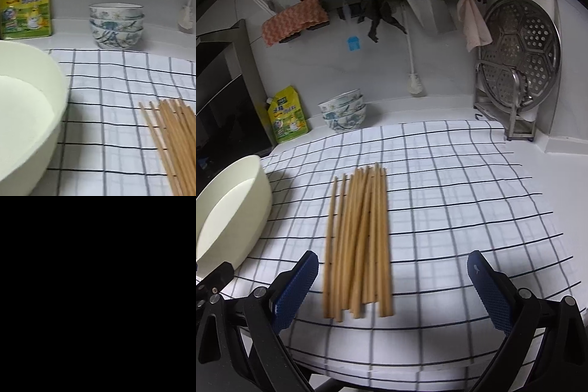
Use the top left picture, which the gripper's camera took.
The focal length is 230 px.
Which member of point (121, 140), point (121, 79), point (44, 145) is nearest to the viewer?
point (44, 145)

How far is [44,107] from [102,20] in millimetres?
247

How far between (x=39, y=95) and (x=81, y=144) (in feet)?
0.295

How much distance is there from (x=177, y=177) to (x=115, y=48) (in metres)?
0.313

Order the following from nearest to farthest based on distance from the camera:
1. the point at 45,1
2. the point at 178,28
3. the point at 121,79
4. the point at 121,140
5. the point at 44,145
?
the point at 44,145 < the point at 121,140 < the point at 121,79 < the point at 45,1 < the point at 178,28

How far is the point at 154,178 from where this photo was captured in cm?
23.1

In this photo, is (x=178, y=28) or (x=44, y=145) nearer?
(x=44, y=145)

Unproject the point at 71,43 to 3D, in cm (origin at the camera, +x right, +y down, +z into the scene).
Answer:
(-5.8, -12.9, 51.5)

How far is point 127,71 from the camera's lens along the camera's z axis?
410 mm

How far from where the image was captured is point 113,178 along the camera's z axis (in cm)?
22.5

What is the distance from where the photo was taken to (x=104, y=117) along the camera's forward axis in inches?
12.04

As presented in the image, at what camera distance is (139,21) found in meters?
0.441

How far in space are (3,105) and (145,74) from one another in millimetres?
257

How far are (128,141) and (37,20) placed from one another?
394 millimetres

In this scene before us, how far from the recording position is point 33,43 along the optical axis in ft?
1.669

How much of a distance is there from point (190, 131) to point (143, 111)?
0.247 feet

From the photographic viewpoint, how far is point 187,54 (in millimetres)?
553

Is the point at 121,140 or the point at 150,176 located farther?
the point at 121,140

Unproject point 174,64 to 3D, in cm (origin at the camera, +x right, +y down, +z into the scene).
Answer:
(15.1, -7.2, 42.9)

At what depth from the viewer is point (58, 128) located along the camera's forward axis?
0.599 ft

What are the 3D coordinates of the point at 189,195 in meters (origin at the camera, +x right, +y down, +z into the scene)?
(0.104, 0.100, 0.214)

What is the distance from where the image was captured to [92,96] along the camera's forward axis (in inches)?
13.43
